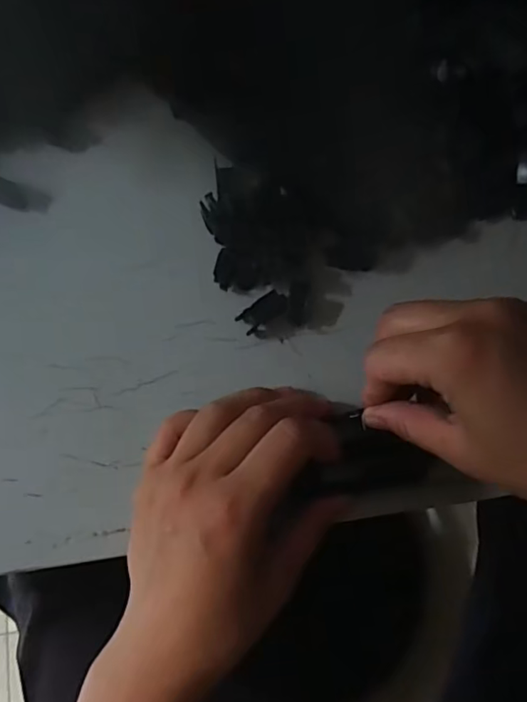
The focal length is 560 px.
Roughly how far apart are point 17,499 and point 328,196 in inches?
8.81

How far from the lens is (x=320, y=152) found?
315 millimetres

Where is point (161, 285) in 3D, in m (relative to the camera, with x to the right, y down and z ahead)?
(-0.055, -0.035, 0.299)

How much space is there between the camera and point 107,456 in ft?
0.90

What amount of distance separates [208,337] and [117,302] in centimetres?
5.3

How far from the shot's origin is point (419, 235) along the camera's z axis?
0.31 metres

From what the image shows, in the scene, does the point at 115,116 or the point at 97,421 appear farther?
the point at 115,116

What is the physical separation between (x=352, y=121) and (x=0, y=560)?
0.29 m

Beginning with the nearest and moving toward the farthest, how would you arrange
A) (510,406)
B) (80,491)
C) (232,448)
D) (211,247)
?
1. (510,406)
2. (232,448)
3. (80,491)
4. (211,247)

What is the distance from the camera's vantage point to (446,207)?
12.50 inches

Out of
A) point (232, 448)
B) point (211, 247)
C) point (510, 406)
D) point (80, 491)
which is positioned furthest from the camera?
point (211, 247)

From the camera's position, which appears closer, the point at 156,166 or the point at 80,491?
the point at 80,491

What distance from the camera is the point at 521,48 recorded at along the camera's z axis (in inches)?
12.93

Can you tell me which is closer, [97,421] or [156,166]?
[97,421]

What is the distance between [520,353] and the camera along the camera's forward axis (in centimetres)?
19.6

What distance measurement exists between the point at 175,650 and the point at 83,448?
10.6 cm

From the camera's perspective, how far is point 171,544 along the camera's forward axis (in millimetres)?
224

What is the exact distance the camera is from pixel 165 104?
324 millimetres

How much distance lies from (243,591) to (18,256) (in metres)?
0.21

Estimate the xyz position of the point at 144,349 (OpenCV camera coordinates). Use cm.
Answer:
(-6.2, -0.1, 28.9)

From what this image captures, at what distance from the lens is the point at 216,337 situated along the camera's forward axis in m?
0.29

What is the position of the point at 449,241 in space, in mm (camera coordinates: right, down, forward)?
(105, -62, 313)

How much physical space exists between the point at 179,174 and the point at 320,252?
3.66 inches
